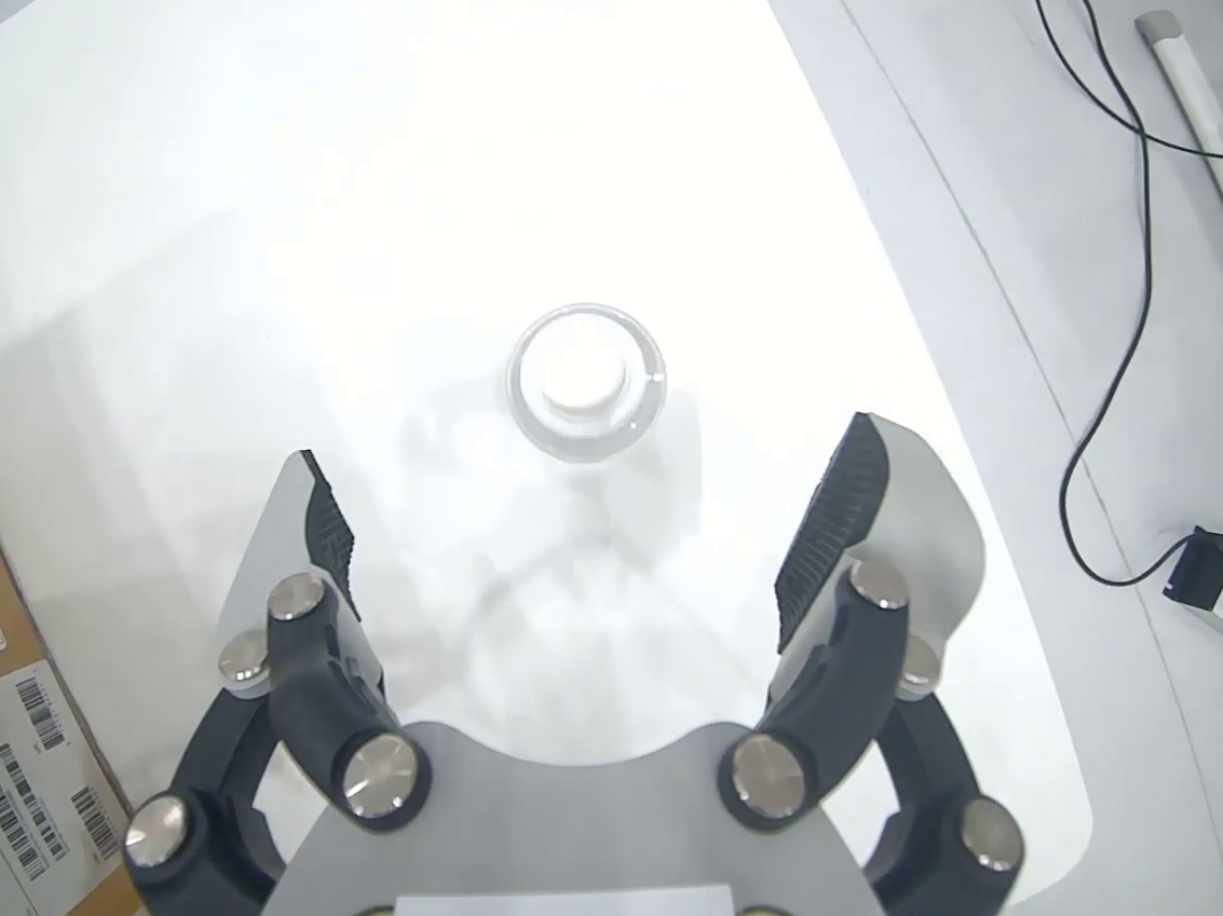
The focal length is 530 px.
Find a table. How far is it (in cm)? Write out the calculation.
Location: (358, 100)
Edge pixels: (54, 648), (890, 268)
Span in pixels = sqrt((890 - 54)^2 + (648 - 268)^2) = 918 px
Actual span ≈ 41.2 cm
Depth = focal length * actual span / span in pixels = 530 * 41.2 / 918 = 23.8 cm
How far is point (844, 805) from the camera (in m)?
0.220
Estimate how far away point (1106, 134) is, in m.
0.782
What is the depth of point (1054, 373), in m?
0.762
